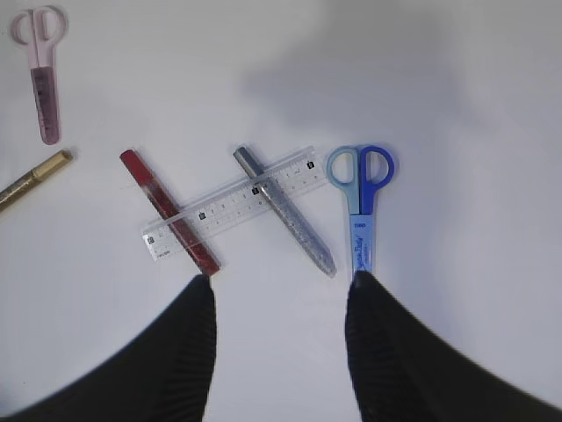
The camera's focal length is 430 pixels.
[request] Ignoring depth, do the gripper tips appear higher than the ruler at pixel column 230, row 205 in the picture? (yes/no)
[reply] No.
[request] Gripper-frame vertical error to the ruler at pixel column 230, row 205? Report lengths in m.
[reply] Move the gripper 0.082 m down.
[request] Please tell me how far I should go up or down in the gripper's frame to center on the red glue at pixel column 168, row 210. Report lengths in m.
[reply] The gripper should go 0.092 m down.
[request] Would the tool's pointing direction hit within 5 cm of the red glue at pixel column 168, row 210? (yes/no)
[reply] No.
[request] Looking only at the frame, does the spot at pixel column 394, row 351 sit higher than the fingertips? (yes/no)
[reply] No.
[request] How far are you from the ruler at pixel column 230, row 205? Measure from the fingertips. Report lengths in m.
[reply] About 0.239 m from the ruler at pixel column 230, row 205.
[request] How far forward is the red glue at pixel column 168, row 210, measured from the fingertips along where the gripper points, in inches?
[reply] Roughly 9.2 in ahead of the tips.
